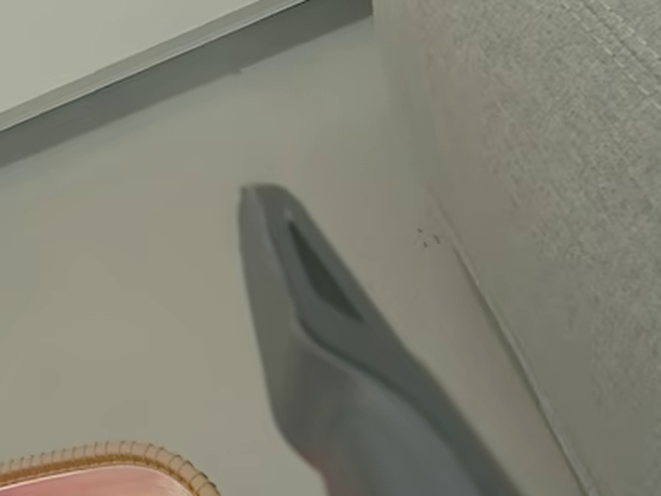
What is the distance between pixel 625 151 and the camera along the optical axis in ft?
0.943

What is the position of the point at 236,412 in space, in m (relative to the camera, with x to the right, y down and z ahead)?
(-0.067, 0.116, 0.621)

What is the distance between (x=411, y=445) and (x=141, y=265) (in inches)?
25.84

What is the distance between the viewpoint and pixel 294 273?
0.315 ft

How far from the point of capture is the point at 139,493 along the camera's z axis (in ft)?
1.546

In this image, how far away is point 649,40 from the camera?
287 mm

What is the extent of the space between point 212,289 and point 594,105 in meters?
0.432

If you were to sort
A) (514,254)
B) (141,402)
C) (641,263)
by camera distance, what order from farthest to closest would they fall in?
(141,402)
(514,254)
(641,263)

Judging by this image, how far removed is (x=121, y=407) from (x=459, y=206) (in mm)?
329

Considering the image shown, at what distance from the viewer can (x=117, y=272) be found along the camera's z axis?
72.1 cm

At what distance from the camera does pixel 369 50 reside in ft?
2.623

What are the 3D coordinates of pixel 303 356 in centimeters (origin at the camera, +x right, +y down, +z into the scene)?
(-0.3, 1.1, 8.9)

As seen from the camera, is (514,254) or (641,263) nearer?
(641,263)

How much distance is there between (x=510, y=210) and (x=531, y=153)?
34 mm

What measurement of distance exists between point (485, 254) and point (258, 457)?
0.253 metres

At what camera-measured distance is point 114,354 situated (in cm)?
67.1

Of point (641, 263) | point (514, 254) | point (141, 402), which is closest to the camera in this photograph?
point (641, 263)

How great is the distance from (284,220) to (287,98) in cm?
70.1

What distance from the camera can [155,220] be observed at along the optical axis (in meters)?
0.745

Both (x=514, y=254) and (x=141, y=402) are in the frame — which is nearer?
(x=514, y=254)

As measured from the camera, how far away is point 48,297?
720mm

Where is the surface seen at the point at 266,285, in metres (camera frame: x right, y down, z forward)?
(-0.007, 0.004, 0.099)
